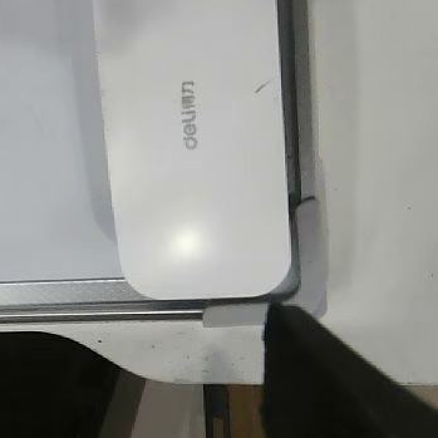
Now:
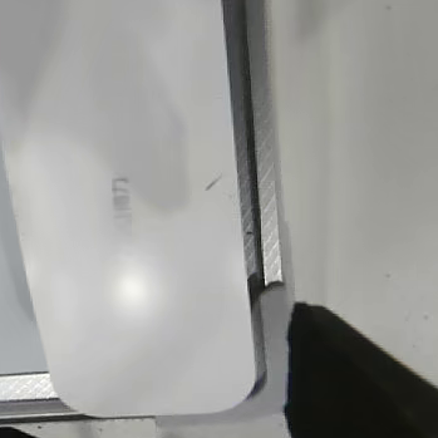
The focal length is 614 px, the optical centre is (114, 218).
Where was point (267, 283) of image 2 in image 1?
[304, 198]
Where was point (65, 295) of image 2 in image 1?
[138, 183]
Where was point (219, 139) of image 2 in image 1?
[267, 52]
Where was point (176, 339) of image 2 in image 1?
[226, 223]
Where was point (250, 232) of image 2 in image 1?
[290, 156]
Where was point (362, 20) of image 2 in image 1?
out of view
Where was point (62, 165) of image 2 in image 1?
[143, 73]
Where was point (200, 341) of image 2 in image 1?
[245, 226]
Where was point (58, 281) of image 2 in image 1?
[133, 170]
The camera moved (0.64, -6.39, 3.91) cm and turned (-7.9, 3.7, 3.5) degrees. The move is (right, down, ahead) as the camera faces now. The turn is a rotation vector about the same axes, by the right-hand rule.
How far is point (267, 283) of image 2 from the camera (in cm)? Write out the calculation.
In image 1: (304, 198)
Lens distortion: small
Without the rotation = (304, 198) rotated by (7.9, -3.7, -3.5) degrees = (260, 103)
Shift in y = 103 − 283 = -180 px
Pixels from centre = 103 − 218 = -115 px
Depth = (focal length × move down − pixels from centre × move ahead) / shift = (614 × (-6.39) − (-115) × 3.91) / (-180) = (-3923.46 − (-449.65)) / (-180) = -3473.81 / (-180) = 19.3 cm
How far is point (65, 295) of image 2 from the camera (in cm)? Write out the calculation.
In image 1: (138, 183)
Lens distortion: small
Without the rotation = (138, 183) rotated by (7.9, -3.7, -3.5) degrees = (94, 97)
Shift in y = 97 − 295 = -198 px
Pixels from centre = 97 − 218 = -121 px
Depth = (focal length × move down − pixels from centre × move ahead) / shift = (614 × (-6.39) − (-121) × 3.91) / (-198) = (-3923.46 − (-473.11)) / (-198) = -3450.35 / (-198) = 17.4 cm
